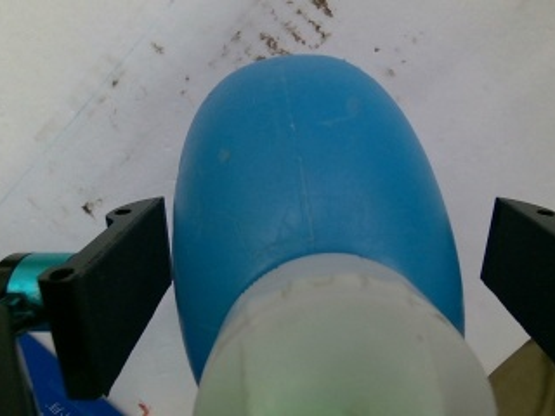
Measured from the camera, the spot at <236, 47> is twenty-one centimetres away.
The depth at the spot at <182, 125> is twenty-two centimetres.
Straight-line distance, the spot at <236, 47> to the spot at <188, 35>: three centimetres.
Looking through the camera, the spot at <247, 56> is about twenty-one centimetres away.
Relative to the camera, the spot at <410, 28> sits at a depth of twenty-one centimetres.
Seen from the camera, the spot at <498, 136> lies at a depth of twenty-one centimetres.
